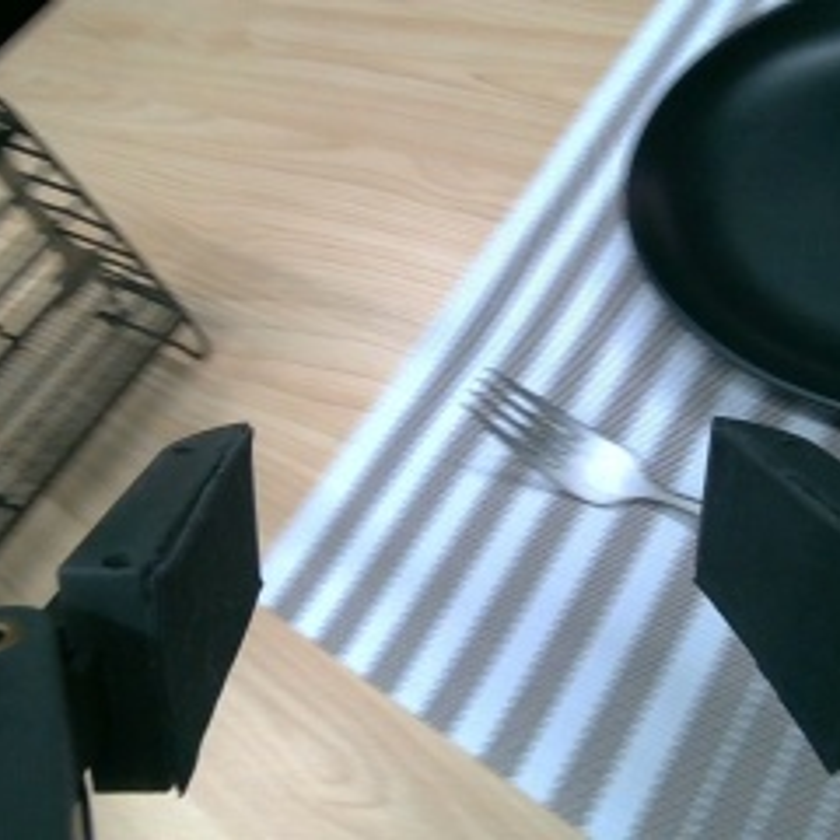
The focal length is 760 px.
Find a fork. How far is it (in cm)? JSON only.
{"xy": [593, 467], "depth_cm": 25.7}
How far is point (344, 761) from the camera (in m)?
0.233
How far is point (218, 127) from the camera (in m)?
0.437
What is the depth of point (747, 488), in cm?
9.1
